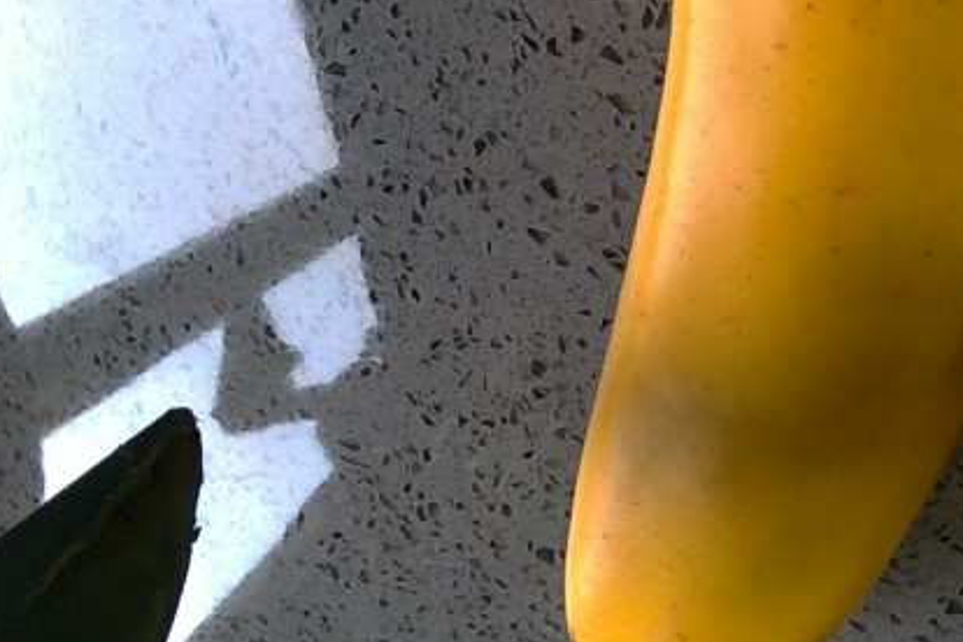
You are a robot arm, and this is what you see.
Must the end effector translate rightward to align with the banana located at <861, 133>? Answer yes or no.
Yes.
